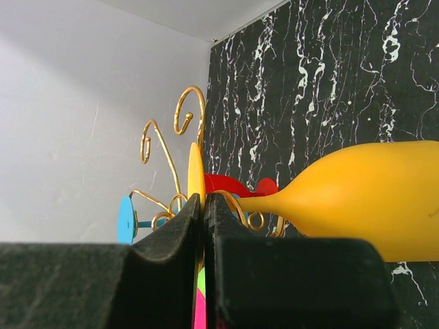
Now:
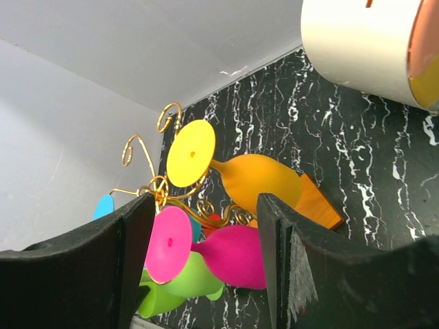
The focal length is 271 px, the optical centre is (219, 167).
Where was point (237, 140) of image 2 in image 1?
[300, 85]
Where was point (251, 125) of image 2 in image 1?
[321, 64]
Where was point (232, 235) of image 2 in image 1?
hidden
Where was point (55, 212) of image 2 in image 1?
[101, 168]
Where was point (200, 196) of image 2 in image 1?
[252, 154]
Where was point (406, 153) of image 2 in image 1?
out of view
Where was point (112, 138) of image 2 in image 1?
[150, 80]
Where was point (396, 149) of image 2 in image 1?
out of view
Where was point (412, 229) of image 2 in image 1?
out of view
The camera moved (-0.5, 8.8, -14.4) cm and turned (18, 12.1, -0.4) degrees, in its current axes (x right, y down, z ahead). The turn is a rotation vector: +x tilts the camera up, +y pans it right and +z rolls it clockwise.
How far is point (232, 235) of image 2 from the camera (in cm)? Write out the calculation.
Same point in image 1: hidden, so can't triangulate
Depth by eye: about 32.4 cm
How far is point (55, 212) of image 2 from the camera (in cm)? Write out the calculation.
Same point in image 1: (101, 168)
Lens distortion: small
Corrected for the turn = (101, 168) rotated by (-18, -12.1, 0.4) degrees = (14, 261)
Parallax in y = 261 - 212 = 49 px
Pixels from centre = 261 - 167 = 94 px
Depth = (focal length * move down - pixels from centre * move ahead) / parallax = (271 * 8.8 - 94 * (-14.4)) / 49 = (2384.8 - (-1353.6)) / 49 = 3738.4 / 49 = 76.3 cm
